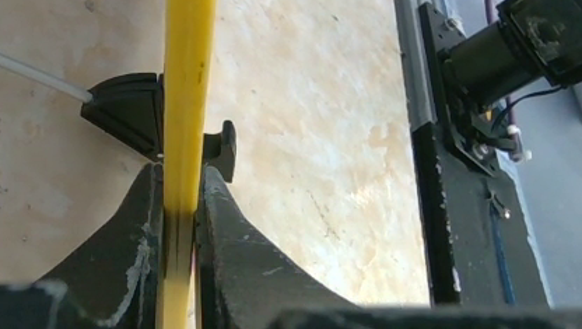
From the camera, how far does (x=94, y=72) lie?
0.26 meters

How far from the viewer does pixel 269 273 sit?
0.08 metres

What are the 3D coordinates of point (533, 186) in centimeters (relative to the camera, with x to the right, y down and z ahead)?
(22.2, 1.8, 61.8)

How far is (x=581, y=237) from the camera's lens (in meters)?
0.65

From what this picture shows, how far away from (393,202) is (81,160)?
235 millimetres

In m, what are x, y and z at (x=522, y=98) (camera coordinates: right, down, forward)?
(0.252, -0.076, 0.723)

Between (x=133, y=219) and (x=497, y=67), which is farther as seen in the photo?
(x=497, y=67)

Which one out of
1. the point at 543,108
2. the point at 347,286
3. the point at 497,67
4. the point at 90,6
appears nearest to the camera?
the point at 90,6

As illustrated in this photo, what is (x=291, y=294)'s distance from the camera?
0.08m

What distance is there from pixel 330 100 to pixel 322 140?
0.04m

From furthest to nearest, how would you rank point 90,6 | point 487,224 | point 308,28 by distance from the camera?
point 487,224 → point 308,28 → point 90,6

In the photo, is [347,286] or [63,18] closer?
[63,18]

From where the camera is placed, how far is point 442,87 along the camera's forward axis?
0.55m

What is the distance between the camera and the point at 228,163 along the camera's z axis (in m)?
0.28

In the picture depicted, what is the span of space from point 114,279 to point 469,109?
51.8 cm

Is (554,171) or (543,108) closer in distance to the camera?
(554,171)

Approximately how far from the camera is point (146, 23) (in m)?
0.30

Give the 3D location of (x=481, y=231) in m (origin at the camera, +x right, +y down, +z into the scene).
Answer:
(0.138, 0.048, 0.486)

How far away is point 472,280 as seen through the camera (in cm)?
43.7

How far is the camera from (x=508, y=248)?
501mm

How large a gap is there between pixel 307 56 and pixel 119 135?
19.7 cm

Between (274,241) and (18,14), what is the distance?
162mm

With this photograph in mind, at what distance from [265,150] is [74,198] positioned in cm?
12.9
